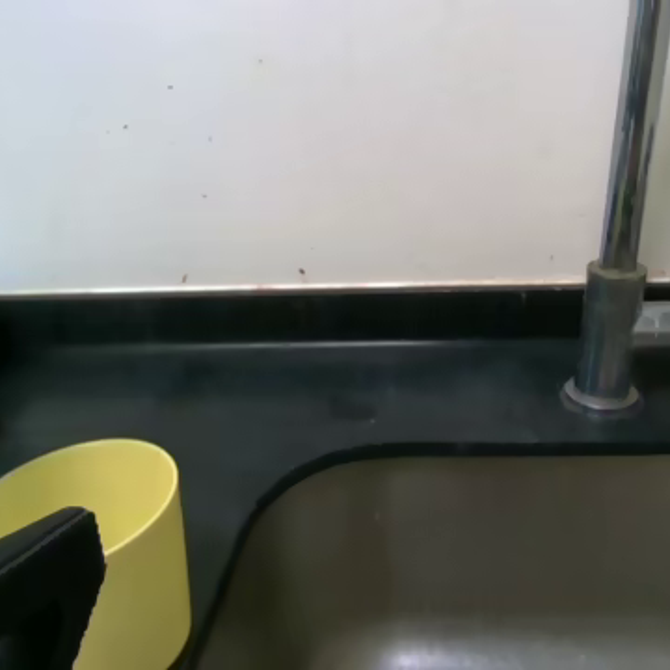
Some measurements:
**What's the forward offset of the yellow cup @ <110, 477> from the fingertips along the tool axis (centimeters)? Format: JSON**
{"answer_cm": 13.0}

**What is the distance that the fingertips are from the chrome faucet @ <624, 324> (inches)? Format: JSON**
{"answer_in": 12.5}

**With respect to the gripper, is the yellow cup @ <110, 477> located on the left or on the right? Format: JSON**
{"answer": "left"}

